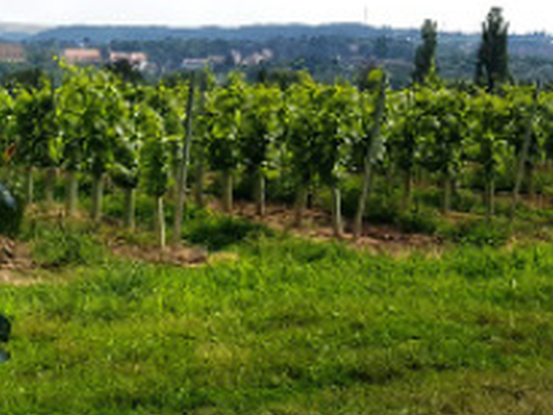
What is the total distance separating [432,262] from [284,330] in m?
4.99

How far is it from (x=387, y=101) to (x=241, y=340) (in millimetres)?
11454

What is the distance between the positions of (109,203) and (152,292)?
1014 cm

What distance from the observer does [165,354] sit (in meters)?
9.40

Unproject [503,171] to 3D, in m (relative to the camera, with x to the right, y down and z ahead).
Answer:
(2.88, -0.49, 22.66)

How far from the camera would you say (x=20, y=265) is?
1438 cm

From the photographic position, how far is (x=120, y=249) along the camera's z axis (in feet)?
53.4

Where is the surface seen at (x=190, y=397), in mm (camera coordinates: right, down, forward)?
(-459, 996, 8214)

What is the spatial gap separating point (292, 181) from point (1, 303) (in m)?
9.53

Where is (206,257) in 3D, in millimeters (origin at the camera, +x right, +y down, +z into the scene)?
(-728, 503, 15879)

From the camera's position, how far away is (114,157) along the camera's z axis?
687 inches

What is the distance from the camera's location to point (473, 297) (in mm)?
12857

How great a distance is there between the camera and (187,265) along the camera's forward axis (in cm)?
1508

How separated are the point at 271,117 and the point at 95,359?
10687mm

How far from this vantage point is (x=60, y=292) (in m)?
12.2

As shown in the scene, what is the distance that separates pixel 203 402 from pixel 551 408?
163cm

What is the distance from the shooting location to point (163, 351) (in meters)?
9.48

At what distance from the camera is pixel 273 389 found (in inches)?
340
